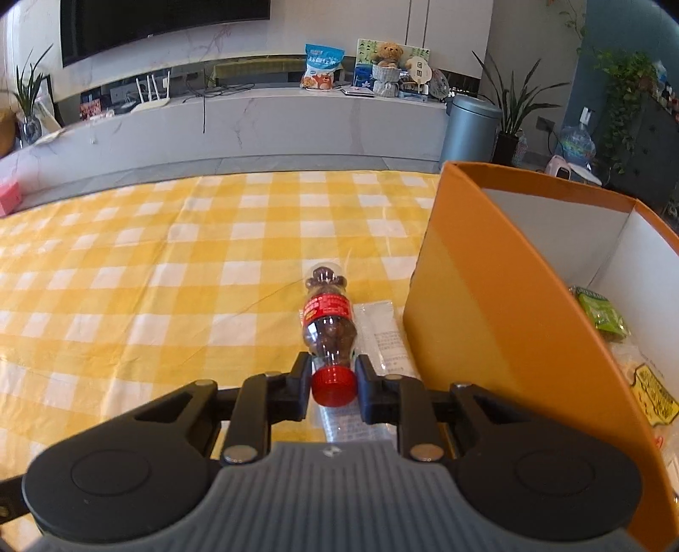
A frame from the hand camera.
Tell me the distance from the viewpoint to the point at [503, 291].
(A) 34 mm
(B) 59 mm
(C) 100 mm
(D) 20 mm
C
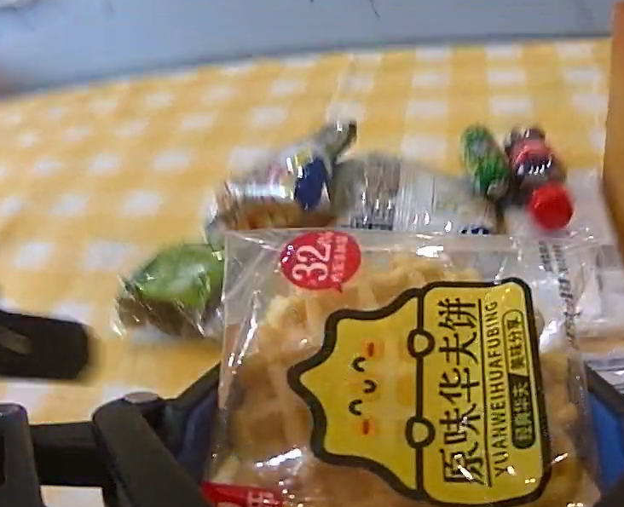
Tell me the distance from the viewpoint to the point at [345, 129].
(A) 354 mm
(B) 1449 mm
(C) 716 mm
A
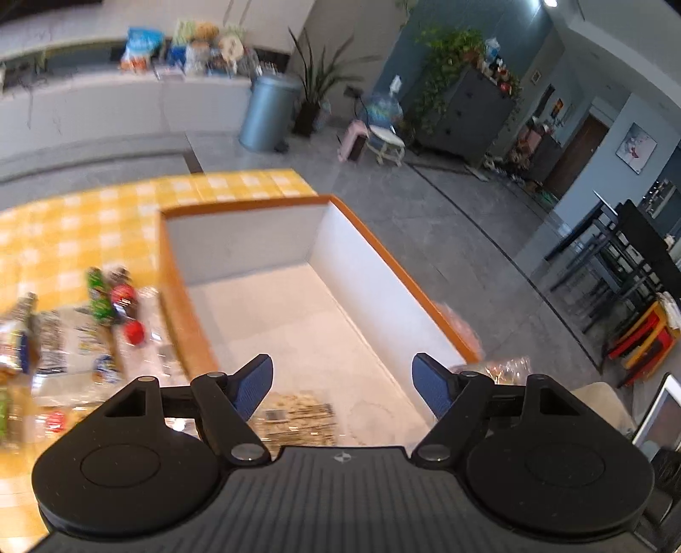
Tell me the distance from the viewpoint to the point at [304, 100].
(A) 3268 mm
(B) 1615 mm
B
